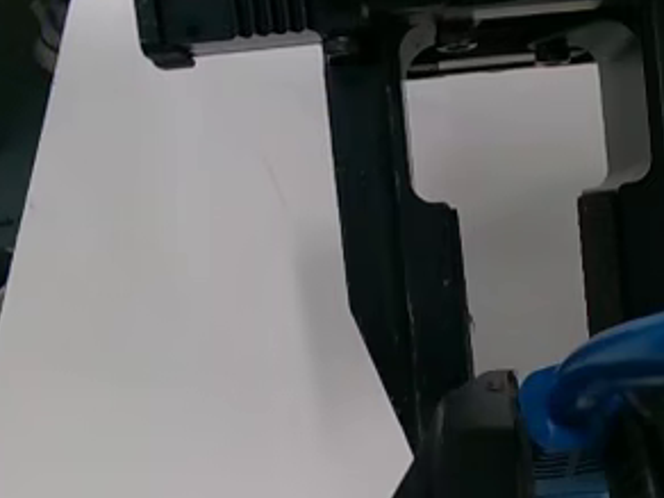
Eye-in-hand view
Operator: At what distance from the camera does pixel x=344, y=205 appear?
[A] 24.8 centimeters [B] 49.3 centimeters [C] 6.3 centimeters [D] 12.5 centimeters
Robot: D
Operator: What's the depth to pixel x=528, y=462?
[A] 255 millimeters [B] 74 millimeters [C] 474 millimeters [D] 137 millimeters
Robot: B
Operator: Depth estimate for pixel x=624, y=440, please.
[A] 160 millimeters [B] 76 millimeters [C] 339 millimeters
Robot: B
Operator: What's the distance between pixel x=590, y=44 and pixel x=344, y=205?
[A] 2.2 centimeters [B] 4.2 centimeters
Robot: B
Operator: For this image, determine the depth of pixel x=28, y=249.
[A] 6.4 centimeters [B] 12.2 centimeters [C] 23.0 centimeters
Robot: C
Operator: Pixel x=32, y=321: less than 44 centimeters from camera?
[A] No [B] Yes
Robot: B
